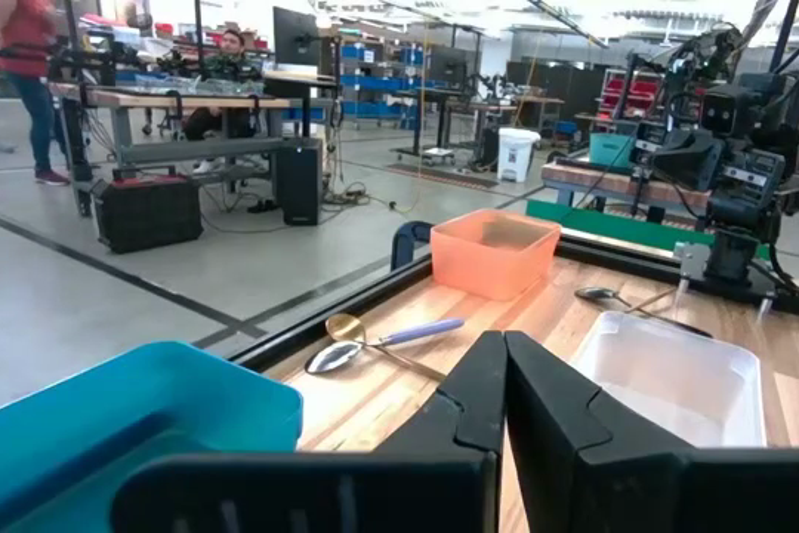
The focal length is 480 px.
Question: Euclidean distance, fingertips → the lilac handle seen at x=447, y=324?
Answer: 0.388 m

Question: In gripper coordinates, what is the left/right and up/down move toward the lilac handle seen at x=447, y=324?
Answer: left 0.026 m and down 0.166 m

